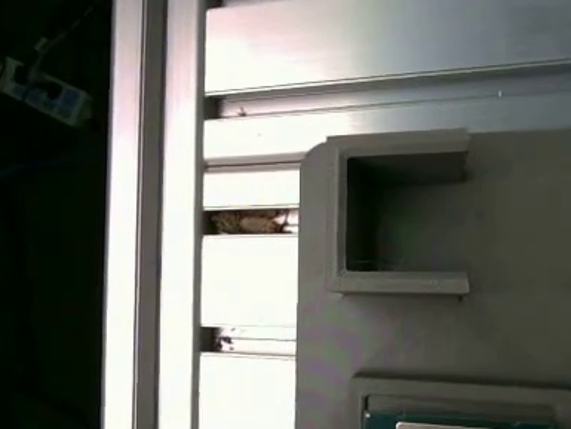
Question: How far is the walled pocket at 398,235 away from the spot at pixel 411,0? [millimeters] A rough figure will do. Spell it out.
Answer: seventy-two millimetres

Question: At what distance from the camera does the walled pocket at 398,235 appear? [millimeters] A rough figure will do. Spell it out.
Answer: one hundred seventy-four millimetres

Question: Check if the spot at pixel 411,0 is closer to camera than the spot at pixel 51,302.
Answer: yes

Question: The spot at pixel 152,69 and the spot at pixel 282,159: distance? [millimeters] A rough figure will do. Spell it out.
Answer: fifty-seven millimetres

Question: Can you tell how far the spot at pixel 270,281 is from the camera? [millimeters] A rough figure will do. Spell it out.
Answer: one hundred eighty-six millimetres

Question: I need to know: is the spot at pixel 152,69 over 400 millimetres from the camera?
Answer: no

